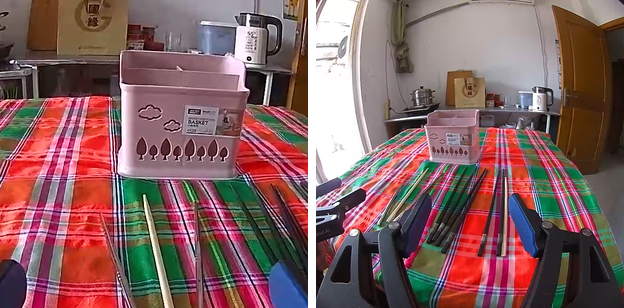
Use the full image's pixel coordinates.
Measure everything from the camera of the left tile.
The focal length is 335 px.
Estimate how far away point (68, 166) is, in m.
0.397
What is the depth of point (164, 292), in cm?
22.5
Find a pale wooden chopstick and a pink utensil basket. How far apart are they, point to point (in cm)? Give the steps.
Pale wooden chopstick: at (163, 284), depth ≈ 23.2 cm
Pink utensil basket: at (181, 116), depth ≈ 36.5 cm
Gap in the image plane ≈ 14.4 cm
Depth gap = 36.5 - 23.2 = 13.3 cm
Distance = sqrt(gap in the image plane^2 + depth gap^2) = sqrt(14.4^2 + 13.3^2) = 19.6 cm
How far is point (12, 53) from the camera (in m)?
1.551
